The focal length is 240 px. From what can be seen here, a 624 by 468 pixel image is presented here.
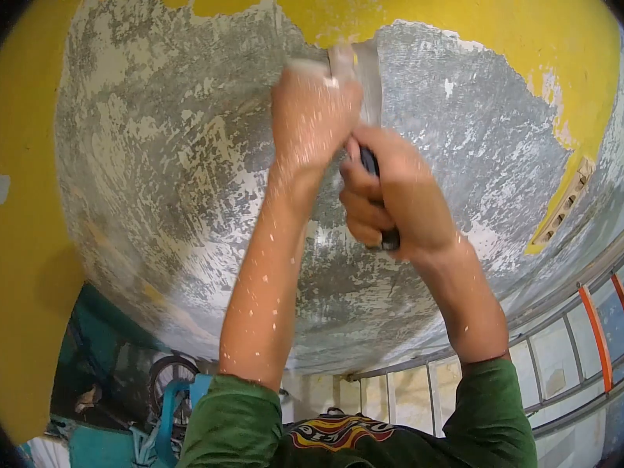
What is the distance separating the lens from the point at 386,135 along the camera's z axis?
165 millimetres

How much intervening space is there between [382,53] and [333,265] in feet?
1.199

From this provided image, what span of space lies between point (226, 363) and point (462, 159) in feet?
1.253

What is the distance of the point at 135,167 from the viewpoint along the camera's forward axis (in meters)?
0.294

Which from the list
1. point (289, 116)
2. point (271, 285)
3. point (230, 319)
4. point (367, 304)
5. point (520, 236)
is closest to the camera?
point (289, 116)

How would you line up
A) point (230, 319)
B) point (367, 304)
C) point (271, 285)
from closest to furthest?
point (271, 285)
point (230, 319)
point (367, 304)

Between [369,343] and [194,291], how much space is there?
0.646 metres

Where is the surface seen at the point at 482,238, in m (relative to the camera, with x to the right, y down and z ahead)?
(0.331, 0.008, 0.381)

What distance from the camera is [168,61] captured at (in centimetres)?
18.5

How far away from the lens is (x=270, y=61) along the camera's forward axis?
0.199 m

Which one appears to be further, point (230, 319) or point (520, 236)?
point (520, 236)

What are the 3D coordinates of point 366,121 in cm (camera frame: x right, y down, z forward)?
(4.7, -9.9, 18.9)

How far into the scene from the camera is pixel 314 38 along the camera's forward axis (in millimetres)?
180

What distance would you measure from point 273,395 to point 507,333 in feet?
0.986

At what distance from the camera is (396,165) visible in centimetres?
15.3

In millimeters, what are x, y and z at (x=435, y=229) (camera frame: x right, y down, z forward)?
(87, -3, 154)

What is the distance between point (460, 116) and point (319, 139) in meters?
0.200

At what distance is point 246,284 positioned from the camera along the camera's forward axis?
0.200m

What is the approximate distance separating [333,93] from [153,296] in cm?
79.3

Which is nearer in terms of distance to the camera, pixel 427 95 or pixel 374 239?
pixel 374 239

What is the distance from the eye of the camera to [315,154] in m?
0.165

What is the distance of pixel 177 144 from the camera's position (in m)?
0.270
